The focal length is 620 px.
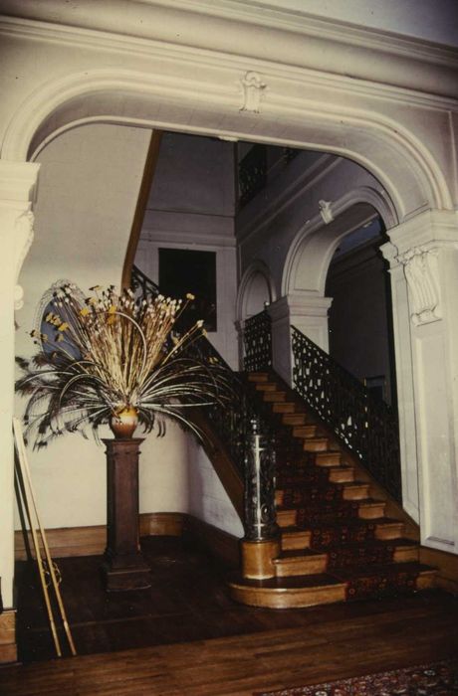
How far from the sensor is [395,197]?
17.7 ft

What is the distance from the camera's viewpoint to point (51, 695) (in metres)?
3.06

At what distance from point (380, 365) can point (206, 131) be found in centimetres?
766

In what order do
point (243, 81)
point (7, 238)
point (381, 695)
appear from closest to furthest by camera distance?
point (381, 695)
point (7, 238)
point (243, 81)

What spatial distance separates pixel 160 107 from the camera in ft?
15.3

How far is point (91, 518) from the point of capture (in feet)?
23.1

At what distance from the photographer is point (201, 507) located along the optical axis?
23.4 feet

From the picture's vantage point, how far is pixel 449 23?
16.2 ft

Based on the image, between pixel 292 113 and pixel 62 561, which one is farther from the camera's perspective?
pixel 62 561

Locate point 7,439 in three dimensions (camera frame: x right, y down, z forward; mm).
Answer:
(-1301, 541, 3652)

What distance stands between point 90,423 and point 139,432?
1.06 metres

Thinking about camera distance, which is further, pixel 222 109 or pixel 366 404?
pixel 366 404

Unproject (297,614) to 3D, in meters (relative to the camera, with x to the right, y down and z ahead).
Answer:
(0.48, 1.88, 4.38)

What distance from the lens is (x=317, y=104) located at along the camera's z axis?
473cm

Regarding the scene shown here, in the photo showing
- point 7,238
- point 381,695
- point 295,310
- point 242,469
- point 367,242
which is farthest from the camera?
point 367,242

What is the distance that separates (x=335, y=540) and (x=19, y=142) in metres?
4.07

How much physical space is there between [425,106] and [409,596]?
3925 mm

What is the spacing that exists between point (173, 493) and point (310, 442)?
1.92 m

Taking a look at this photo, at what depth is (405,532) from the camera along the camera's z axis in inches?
224

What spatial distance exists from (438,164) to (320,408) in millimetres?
3751

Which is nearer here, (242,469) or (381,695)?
(381,695)

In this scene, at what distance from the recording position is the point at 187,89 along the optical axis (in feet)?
14.6

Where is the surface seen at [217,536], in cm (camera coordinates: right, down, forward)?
(-12, 195, 641)
